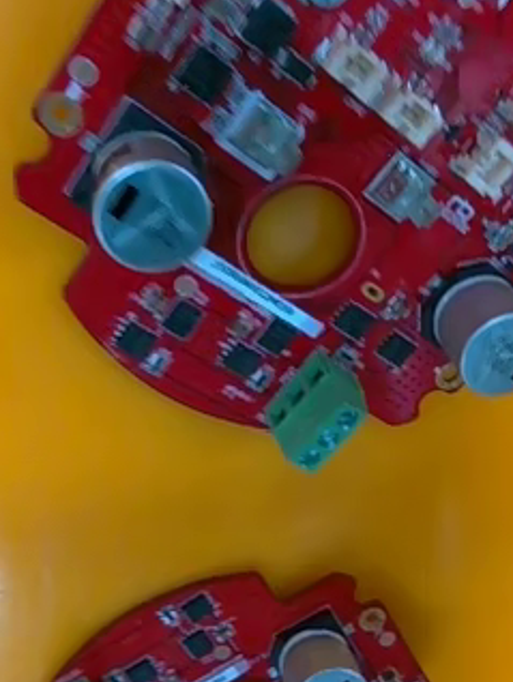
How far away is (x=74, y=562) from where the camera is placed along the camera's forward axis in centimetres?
16.3

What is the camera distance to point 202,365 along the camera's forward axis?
149mm

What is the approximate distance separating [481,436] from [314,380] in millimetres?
47

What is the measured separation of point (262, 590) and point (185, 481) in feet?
0.105

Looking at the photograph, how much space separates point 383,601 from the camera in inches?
7.44

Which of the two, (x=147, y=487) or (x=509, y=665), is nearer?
(x=147, y=487)

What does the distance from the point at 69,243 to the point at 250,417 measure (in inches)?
1.81

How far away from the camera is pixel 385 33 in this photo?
125 millimetres

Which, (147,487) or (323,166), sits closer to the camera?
(323,166)

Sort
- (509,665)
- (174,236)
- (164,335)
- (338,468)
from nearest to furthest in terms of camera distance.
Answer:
(174,236) → (164,335) → (338,468) → (509,665)

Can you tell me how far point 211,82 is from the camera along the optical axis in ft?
0.407

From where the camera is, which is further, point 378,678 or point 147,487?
point 378,678

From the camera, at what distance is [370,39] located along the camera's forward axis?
12.5 centimetres

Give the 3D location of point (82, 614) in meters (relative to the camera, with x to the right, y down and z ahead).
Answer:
(-0.036, 0.056, 0.168)

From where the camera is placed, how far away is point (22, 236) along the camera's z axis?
135mm

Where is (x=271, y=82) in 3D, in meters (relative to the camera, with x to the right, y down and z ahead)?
(0.002, -0.037, 0.126)

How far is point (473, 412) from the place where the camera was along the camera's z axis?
0.570ft

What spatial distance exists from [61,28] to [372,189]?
0.053 m

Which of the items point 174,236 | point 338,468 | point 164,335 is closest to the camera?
point 174,236

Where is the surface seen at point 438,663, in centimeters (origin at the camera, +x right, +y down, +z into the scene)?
(4.5, 7.9, 20.3)

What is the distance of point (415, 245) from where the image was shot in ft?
0.474

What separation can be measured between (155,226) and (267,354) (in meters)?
0.042
